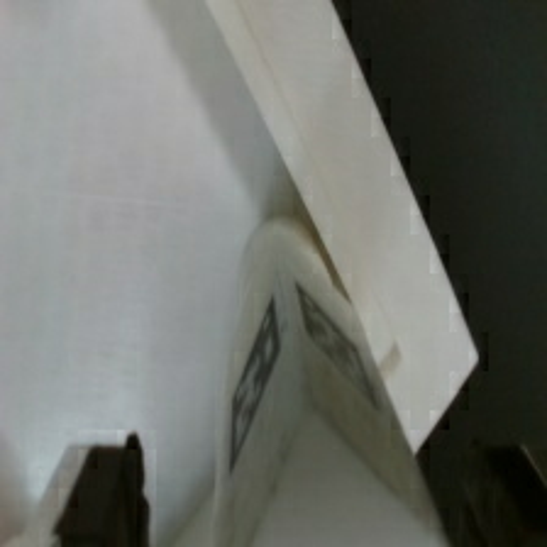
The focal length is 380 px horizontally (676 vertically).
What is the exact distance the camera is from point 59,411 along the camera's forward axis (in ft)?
0.497

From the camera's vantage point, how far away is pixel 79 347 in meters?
0.148

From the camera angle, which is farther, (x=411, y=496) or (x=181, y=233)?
(x=181, y=233)

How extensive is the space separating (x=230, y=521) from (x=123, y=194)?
94 mm

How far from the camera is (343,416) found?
0.218ft

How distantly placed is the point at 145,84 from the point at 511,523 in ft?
0.416

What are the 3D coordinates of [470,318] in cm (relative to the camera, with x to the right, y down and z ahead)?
(8.1, 1.2, 16.2)

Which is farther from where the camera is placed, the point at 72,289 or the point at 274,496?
the point at 72,289

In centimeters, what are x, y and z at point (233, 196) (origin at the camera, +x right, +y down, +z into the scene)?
(-1.7, -1.5, 14.4)

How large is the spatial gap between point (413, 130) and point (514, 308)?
64 mm

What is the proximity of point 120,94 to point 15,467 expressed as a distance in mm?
95

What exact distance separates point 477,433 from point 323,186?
10.6 centimetres

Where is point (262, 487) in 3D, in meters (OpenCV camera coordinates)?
(-0.002, 0.020, 0.063)

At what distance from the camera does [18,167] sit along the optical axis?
0.136m

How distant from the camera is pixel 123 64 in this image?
13.4 centimetres

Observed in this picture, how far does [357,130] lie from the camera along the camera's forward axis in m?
0.118

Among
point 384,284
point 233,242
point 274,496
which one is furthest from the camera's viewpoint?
point 233,242

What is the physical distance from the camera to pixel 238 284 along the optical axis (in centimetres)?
14.9

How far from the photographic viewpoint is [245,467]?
73 mm

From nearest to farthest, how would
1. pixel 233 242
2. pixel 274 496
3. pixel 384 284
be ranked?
pixel 274 496 → pixel 384 284 → pixel 233 242

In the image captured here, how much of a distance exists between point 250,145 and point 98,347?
73 millimetres

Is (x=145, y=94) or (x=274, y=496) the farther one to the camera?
(x=145, y=94)

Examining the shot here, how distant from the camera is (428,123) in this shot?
0.484 feet
